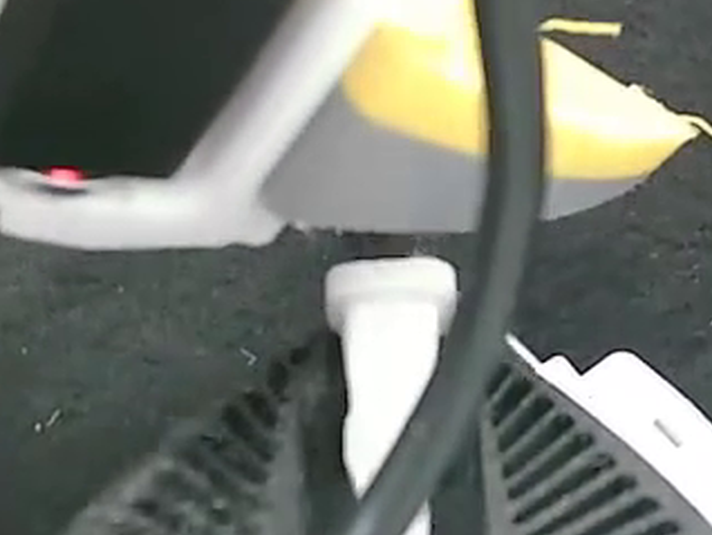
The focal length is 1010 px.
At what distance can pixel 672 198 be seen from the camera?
22.8 cm

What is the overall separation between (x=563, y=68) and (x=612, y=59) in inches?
5.39

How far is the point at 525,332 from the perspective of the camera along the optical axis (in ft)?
0.684

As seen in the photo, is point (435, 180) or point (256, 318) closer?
point (435, 180)

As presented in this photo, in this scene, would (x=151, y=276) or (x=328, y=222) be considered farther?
(x=151, y=276)

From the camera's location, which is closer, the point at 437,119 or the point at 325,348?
the point at 437,119

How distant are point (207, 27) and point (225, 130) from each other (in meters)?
0.013

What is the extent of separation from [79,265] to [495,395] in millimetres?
121

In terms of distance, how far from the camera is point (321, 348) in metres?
0.122

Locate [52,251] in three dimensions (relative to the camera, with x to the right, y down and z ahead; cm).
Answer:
(-6.0, -0.3, 21.3)

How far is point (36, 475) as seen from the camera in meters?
0.191

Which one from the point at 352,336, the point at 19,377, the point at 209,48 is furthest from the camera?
the point at 19,377

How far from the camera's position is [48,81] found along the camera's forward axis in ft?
0.300

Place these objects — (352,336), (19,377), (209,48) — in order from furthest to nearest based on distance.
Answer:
(19,377), (352,336), (209,48)

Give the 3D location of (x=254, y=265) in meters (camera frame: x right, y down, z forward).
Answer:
(-0.021, -0.001, 0.214)

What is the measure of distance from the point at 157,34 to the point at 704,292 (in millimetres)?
159

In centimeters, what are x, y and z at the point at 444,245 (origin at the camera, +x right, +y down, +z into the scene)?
(1.9, -0.5, 22.0)

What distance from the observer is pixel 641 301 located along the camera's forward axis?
215 millimetres

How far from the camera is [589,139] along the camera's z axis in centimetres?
11.2

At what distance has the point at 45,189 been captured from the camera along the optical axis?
10.2cm

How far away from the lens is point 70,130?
0.318ft

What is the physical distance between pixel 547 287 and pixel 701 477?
5.5 centimetres
